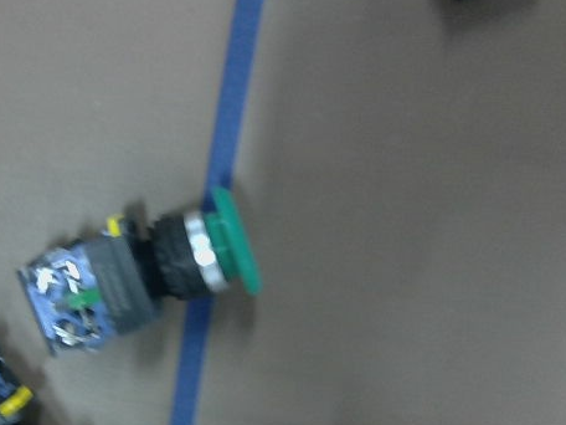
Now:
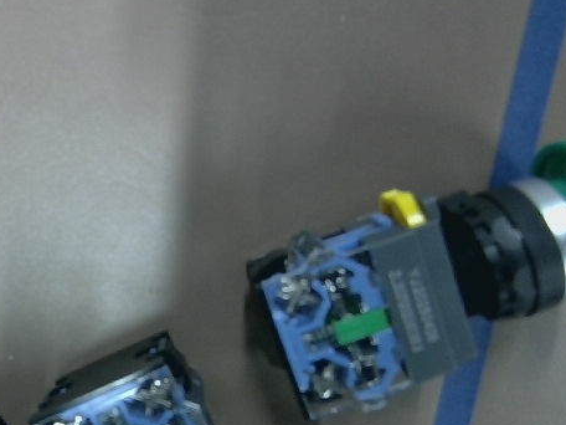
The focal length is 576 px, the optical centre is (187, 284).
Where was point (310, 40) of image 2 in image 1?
[79, 118]
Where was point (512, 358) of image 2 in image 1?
[225, 331]
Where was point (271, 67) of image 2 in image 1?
[55, 134]
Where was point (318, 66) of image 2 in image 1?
[85, 134]
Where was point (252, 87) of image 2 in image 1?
[44, 146]
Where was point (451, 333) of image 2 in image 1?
[137, 305]
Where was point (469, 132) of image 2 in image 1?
[186, 179]
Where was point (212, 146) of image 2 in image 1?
[20, 182]
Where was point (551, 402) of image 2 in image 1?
[255, 362]
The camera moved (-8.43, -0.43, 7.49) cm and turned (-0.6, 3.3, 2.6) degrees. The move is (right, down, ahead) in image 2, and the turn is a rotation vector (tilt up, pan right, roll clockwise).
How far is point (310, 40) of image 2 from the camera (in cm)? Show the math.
Same point in image 1: (79, 118)
Lens distortion: small
With the camera's turn undone = (79, 118) rotated by (0.6, -3.3, -2.6) degrees = (36, 115)
Parallax in x = 36 - 310 = -274 px
Pixels from centre = 36 - 187 = -151 px
Depth = (focal length · move right - pixels from centre · move ahead) / parallax = (576 · (-8.43) - (-151) · 7.49) / (-274) = (-4855.68 - (-1130.99)) / (-274) = -3724.69 / (-274) = 13.6 cm
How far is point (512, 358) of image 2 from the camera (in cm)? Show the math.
Same point in image 1: (225, 331)
Lens distortion: small
With the camera's turn undone = (225, 331) rotated by (0.6, -3.3, -2.6) degrees = (194, 324)
Parallax in x = 194 - 512 = -318 px
Pixels from centre = 194 - 187 = 7 px
Depth = (focal length · move right - pixels from centre · move ahead) / parallax = (576 · (-8.43) - 7 · 7.49) / (-318) = (-4855.68 - 52.43) / (-318) = -4908.11 / (-318) = 15.4 cm
